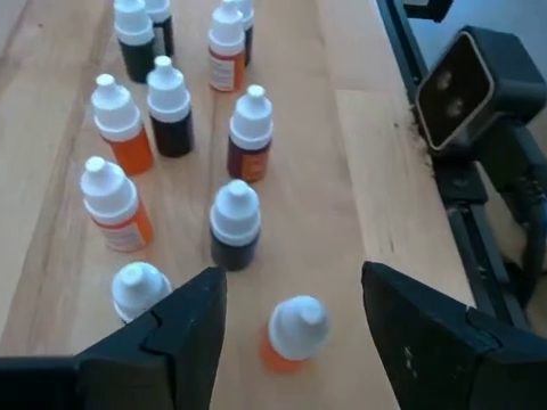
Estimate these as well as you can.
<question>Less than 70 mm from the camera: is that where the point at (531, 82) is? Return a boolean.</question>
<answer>false</answer>
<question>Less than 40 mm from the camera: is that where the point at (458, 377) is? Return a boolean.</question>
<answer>false</answer>
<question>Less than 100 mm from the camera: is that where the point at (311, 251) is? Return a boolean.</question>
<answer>false</answer>
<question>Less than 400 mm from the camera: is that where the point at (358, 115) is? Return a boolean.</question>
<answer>true</answer>
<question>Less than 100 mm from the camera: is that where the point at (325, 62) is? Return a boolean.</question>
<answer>false</answer>
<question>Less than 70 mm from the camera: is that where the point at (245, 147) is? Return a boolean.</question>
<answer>false</answer>
